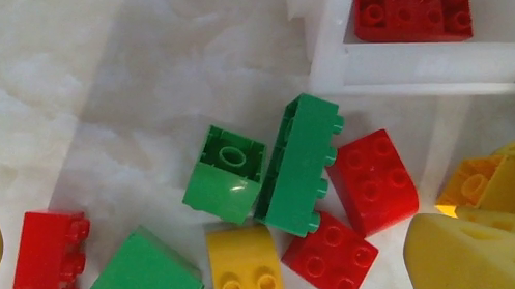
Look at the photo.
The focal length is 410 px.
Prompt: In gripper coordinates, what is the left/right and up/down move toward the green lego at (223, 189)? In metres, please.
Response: 0.010 m right, 0.054 m down

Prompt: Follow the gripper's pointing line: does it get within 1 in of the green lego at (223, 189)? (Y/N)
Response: N

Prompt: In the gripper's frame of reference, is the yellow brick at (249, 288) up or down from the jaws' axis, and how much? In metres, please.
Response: 0.092 m down

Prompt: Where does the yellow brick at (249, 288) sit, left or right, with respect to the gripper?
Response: Right

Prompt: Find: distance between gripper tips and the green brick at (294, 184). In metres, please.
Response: Around 0.101 m

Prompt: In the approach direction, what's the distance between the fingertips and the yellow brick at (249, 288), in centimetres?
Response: Around 5.5 cm

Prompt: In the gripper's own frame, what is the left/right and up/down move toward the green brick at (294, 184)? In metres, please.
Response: 0.042 m right, 0.050 m down

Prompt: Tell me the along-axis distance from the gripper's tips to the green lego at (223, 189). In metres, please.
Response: Around 0.079 m

